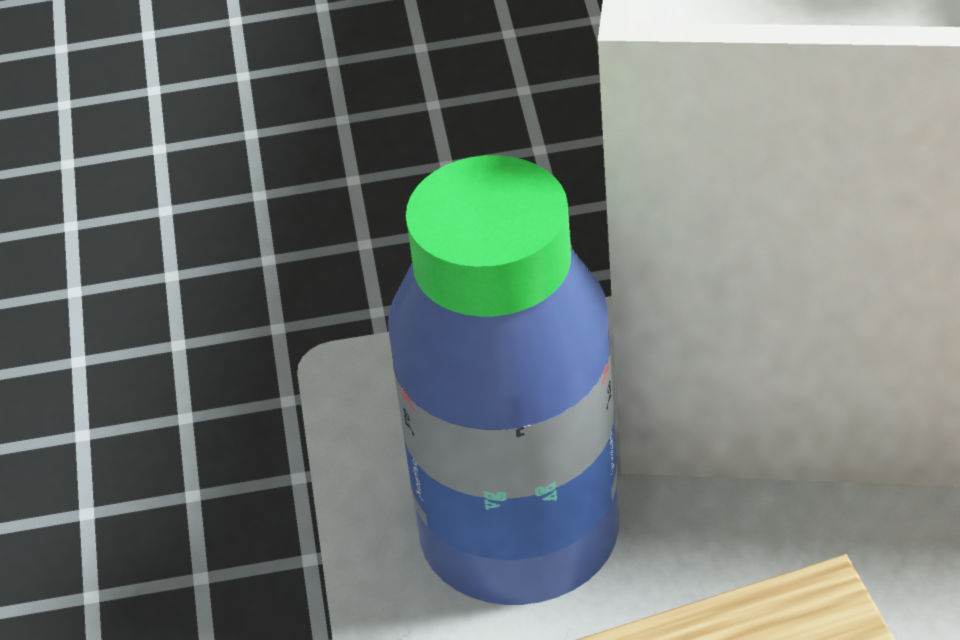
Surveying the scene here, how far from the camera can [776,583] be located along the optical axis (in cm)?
43.1

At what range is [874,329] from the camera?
482mm

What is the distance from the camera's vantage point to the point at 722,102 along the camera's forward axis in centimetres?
44.5

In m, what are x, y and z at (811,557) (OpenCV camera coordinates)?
(0.069, 0.049, 0.503)

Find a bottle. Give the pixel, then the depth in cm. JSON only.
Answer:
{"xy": [504, 385], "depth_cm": 45.4}

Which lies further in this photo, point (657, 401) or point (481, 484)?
point (657, 401)

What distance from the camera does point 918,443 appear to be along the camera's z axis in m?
0.505

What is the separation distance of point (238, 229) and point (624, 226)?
0.147m

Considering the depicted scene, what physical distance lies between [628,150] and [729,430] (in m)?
0.080

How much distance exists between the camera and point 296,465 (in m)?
0.534

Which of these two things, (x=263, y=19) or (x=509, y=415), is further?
(x=263, y=19)

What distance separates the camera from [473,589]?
0.500m

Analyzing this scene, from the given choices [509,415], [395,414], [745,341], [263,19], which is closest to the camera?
[509,415]

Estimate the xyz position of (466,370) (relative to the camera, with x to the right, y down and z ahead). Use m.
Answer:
(-0.003, 0.009, 0.454)

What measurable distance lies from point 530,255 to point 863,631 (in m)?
0.089

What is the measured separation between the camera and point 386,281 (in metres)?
0.572

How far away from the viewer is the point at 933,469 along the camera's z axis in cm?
51.0

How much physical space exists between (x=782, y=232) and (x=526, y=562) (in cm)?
8.5
